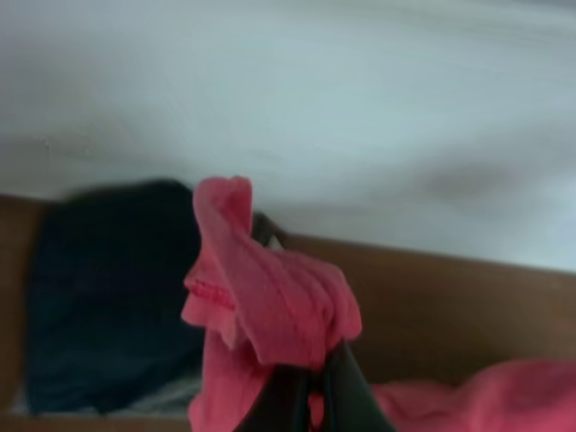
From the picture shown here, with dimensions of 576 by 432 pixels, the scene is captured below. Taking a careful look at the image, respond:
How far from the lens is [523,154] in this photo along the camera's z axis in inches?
16.37

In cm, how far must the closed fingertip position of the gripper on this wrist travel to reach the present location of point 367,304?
48.2

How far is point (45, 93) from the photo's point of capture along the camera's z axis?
17.93 inches

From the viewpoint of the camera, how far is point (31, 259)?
51.0 centimetres

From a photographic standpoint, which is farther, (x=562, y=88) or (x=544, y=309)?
(x=544, y=309)

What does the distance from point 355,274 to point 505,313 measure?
0.229 metres

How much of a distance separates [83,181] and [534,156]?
59.5cm

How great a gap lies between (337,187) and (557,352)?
1.282 ft

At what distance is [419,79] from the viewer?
1.197 ft

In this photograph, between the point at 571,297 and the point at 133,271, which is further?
the point at 571,297

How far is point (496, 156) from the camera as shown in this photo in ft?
1.395

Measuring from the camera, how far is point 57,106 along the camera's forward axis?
468 millimetres

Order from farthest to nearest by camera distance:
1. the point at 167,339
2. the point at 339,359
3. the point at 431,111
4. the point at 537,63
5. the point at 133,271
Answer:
the point at 133,271 > the point at 167,339 > the point at 431,111 > the point at 537,63 > the point at 339,359

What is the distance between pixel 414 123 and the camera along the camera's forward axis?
406 millimetres

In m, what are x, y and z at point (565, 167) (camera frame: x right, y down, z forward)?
(0.321, -0.056, 0.422)

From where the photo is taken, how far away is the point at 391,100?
389 millimetres

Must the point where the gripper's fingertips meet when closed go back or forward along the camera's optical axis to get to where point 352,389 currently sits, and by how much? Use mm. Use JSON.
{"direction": "back", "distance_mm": 29}

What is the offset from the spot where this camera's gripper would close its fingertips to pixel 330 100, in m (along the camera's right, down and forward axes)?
(0.037, -0.154, 0.306)

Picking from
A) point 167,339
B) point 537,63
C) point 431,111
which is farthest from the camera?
point 167,339

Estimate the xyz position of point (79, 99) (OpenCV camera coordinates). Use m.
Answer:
(-0.232, -0.131, 0.454)

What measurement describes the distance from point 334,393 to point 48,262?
53.9cm

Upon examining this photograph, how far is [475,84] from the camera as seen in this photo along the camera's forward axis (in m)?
0.358

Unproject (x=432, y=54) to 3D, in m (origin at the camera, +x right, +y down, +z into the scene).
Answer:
(0.131, -0.146, 0.342)

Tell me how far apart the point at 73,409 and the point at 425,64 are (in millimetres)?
523

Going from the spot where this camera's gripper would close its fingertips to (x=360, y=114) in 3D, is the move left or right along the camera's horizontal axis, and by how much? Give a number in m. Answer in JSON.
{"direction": "right", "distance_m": 0.070}

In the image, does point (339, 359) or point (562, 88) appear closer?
point (339, 359)

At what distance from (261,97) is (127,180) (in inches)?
10.14
